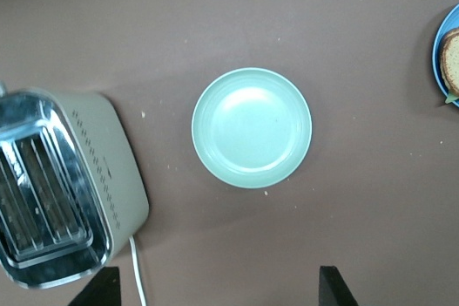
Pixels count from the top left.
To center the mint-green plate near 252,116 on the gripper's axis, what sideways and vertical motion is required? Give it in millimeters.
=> Right: 26 millimeters; up: 76 millimeters
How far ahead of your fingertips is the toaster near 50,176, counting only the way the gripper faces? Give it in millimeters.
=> 274 millimeters
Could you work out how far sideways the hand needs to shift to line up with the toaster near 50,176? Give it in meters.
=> Left: 0.240 meters
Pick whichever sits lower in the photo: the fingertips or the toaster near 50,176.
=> The fingertips
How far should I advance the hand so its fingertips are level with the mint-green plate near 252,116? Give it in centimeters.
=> 41.7 centimeters
